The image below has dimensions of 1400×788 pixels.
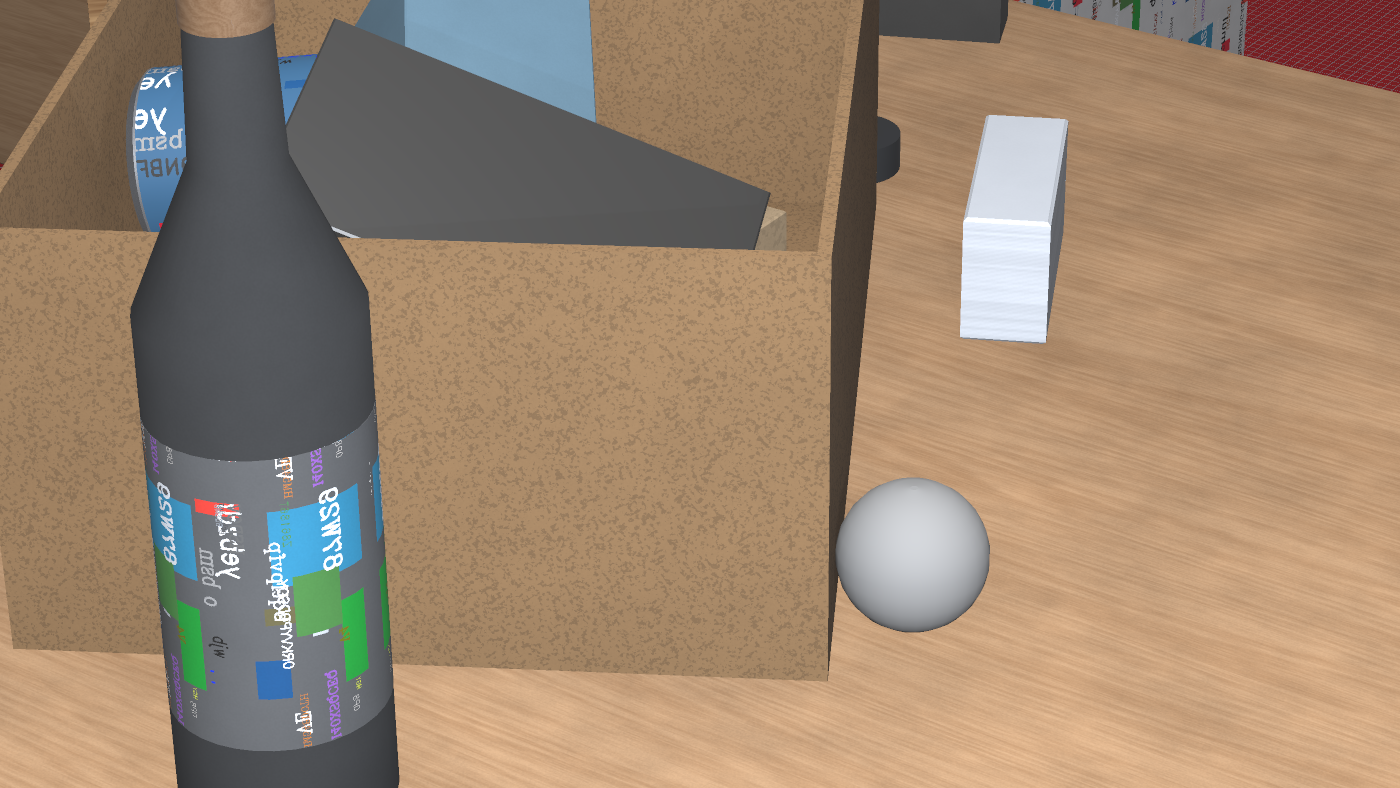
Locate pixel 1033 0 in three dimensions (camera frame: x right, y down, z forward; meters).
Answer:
(0.301, -0.355, 3.091)

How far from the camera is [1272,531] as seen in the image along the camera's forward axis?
4.352ft

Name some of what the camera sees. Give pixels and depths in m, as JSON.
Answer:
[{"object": "ball", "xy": [912, 555], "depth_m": 1.231}]

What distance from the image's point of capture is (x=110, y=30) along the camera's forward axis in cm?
135.2

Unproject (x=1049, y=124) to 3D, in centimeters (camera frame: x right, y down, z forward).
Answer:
(15.5, -12.0, 152.5)

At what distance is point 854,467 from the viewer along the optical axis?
4.507 ft

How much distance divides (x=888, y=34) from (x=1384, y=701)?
63.5 centimetres

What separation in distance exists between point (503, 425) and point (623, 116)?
0.40 metres

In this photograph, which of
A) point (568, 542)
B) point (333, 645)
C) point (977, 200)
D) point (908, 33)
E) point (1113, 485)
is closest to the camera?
point (333, 645)

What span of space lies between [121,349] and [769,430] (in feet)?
0.75

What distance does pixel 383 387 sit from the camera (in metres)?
1.20

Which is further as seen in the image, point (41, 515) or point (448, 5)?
point (448, 5)

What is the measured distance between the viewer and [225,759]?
3.731 ft

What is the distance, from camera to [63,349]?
1.20 meters

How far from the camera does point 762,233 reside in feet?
4.83

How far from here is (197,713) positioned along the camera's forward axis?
1.14 meters

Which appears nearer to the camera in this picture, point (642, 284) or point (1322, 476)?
point (642, 284)

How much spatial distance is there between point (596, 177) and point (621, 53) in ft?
1.02
